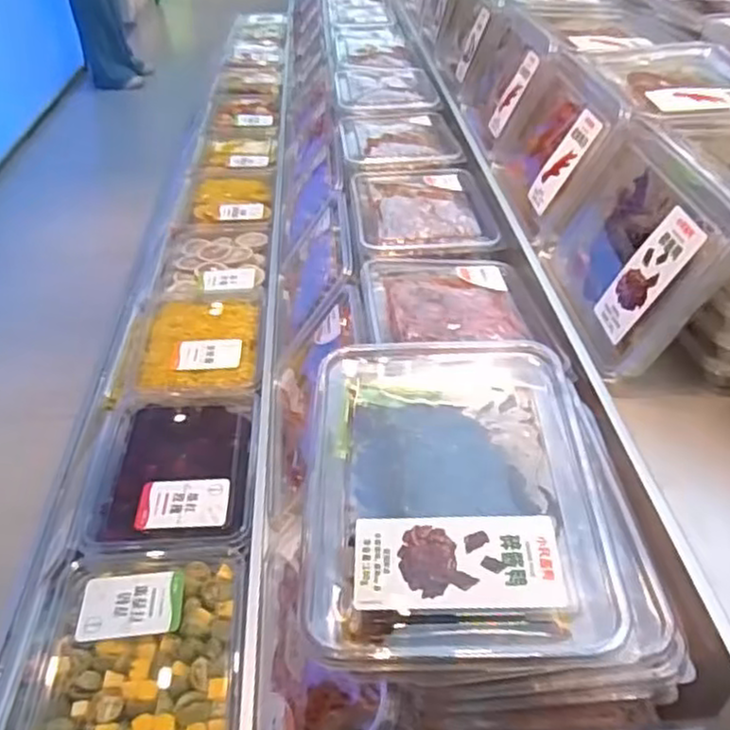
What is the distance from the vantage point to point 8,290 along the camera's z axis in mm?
2108

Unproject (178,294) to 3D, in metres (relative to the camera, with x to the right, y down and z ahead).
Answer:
(-0.255, -0.096, 0.953)

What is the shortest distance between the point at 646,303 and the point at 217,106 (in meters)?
1.326

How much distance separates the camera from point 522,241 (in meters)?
0.683

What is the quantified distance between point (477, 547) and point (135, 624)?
32.8cm

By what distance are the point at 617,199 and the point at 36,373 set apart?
1.772m

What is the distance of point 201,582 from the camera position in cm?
57.6

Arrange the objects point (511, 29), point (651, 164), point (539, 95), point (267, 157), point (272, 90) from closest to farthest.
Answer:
point (651, 164)
point (539, 95)
point (511, 29)
point (267, 157)
point (272, 90)

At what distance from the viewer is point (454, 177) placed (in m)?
0.850

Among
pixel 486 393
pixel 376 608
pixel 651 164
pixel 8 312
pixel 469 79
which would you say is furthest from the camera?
pixel 8 312

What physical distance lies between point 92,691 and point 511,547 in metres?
0.350

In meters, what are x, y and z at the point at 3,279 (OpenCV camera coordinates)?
(-1.106, -0.262, 2.129)

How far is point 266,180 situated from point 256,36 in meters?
0.990

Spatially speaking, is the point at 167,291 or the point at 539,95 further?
the point at 167,291

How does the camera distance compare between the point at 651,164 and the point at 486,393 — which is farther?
the point at 651,164

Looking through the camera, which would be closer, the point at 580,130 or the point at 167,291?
the point at 580,130

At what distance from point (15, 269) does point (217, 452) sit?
1.773 metres

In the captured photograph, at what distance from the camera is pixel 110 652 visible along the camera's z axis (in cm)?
53.2

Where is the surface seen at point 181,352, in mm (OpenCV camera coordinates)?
(-218, -15, 827)

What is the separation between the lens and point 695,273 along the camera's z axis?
1.586 ft

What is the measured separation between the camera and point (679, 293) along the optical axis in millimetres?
492

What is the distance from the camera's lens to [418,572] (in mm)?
340

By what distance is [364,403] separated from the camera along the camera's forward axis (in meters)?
0.439
